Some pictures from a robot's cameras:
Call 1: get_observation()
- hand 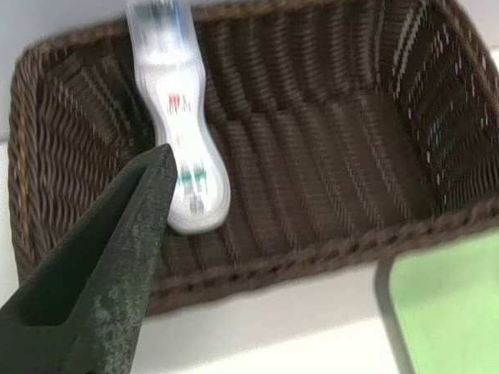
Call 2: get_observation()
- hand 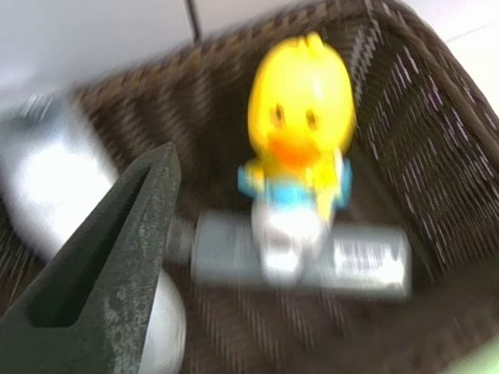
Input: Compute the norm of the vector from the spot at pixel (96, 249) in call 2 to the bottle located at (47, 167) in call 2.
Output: 17.4 cm
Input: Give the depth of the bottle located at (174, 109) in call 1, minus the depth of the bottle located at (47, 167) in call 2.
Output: 9.4 cm
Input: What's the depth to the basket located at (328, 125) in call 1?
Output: 42.7 cm
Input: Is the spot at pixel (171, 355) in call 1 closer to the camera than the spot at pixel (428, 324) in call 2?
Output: no
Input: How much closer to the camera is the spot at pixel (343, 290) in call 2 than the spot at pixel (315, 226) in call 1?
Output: 6.7 cm
